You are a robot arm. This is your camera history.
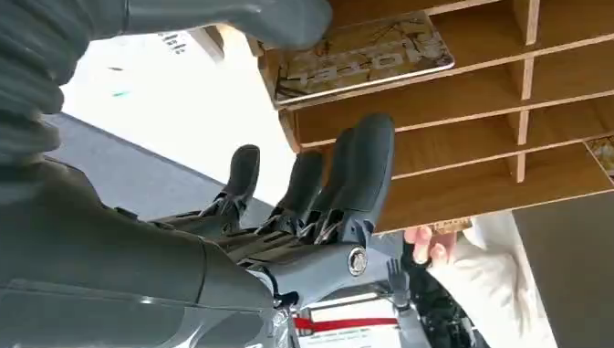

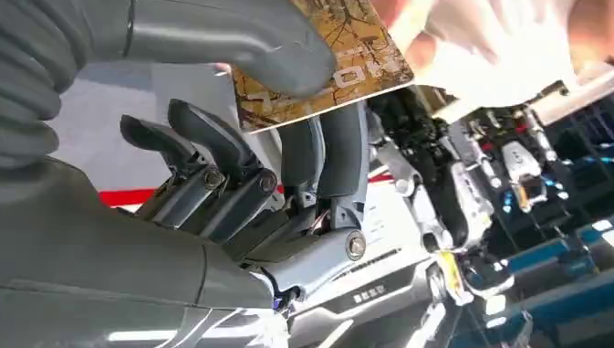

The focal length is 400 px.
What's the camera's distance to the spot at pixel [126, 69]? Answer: 1.946 m
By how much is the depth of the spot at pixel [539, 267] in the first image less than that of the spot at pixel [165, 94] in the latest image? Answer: 1.179 m
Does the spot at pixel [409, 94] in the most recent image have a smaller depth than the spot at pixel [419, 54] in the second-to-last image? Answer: no
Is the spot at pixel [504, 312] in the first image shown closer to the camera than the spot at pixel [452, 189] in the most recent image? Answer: yes
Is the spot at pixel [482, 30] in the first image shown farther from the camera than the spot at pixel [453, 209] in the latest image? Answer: no
